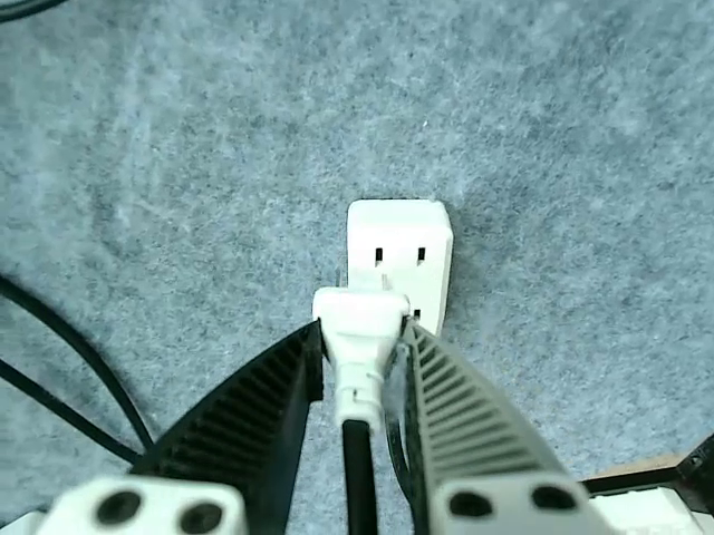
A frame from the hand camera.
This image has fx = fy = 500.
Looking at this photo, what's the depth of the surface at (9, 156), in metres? Its depth is about 0.138 metres.
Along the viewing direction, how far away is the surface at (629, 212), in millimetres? Roughly 161 millimetres from the viewpoint.
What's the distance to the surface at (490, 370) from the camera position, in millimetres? Close to 195 millimetres.
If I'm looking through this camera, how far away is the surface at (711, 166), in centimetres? Roughly 15.4 centimetres from the viewpoint.
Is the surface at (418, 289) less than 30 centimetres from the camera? yes
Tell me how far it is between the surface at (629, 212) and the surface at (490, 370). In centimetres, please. Best guess: 7.6 centimetres.
